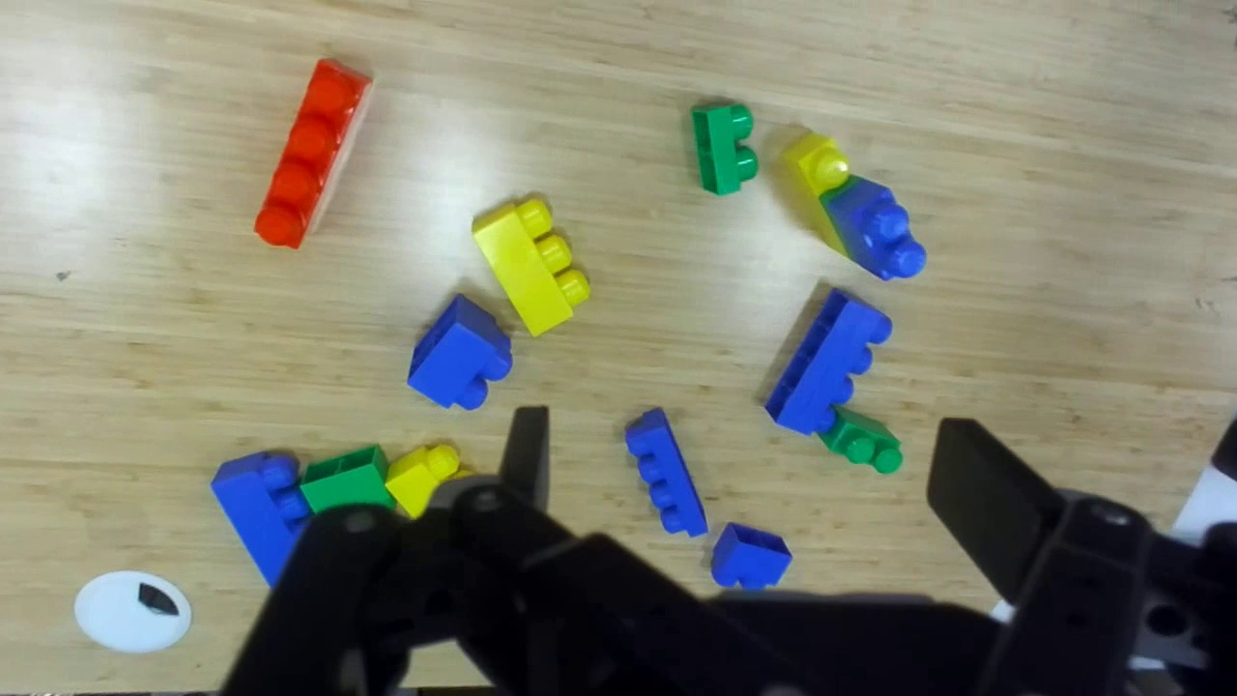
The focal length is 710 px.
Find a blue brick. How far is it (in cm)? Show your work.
Location: (754, 557)
Opposite edges: (713, 550), (785, 570)
Size in pixels = √((785 - 713)² + (570 - 550)²) = 75 px
Actual size ≈ 7.4 cm
Depth = focal length × actual size / size in pixels = 710 × 7.4 / 75 = 70.1 cm
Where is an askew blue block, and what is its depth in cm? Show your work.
Location: (814, 385)
Opposite edges: (791, 429), (865, 304)
Size in pixels = √((865 - 791)² + (429 - 304)²) = 145 px
Actual size ≈ 13.0 cm
Depth = focal length × actual size / size in pixels = 710 × 13.0 / 145 = 63.7 cm
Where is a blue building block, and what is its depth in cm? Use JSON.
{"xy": [650, 438], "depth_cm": 62.5}
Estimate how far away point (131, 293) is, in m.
0.53
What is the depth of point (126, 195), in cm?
50.4
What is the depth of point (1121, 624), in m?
0.08
